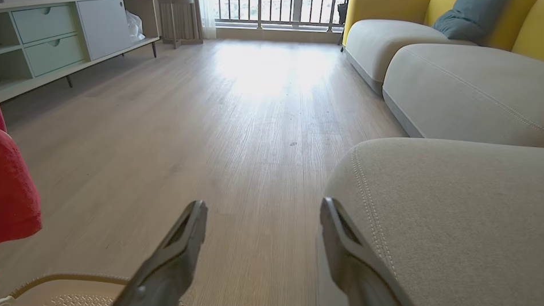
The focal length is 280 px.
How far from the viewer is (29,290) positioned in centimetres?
41.2

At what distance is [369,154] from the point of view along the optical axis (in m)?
0.461

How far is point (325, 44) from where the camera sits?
3.001m

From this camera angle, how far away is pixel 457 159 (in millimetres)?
416

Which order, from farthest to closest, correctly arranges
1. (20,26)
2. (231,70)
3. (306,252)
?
(231,70)
(20,26)
(306,252)

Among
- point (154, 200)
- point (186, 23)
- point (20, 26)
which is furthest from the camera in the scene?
point (186, 23)

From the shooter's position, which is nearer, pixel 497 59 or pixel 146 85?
pixel 497 59

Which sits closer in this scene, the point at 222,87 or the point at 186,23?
the point at 222,87

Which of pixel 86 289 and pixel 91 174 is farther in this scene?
pixel 91 174

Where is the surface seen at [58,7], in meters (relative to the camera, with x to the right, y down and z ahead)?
(-1.036, -0.709, 1.327)

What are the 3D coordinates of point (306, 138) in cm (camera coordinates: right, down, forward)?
(14.8, -6.2, 122.5)

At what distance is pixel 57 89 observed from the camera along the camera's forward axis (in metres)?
1.673

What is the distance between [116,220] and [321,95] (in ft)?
4.182

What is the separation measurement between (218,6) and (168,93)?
2119 millimetres

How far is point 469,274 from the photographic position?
0.831 ft

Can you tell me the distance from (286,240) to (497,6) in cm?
149.2

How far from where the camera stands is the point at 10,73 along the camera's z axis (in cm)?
122.9

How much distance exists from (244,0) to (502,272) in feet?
11.717

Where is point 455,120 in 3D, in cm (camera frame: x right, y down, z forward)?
(54.5, -9.5, 86.2)

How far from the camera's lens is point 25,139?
113.8 centimetres

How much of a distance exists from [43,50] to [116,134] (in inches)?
22.20

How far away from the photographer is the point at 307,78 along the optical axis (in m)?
1.970

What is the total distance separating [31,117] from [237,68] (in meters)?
1.343
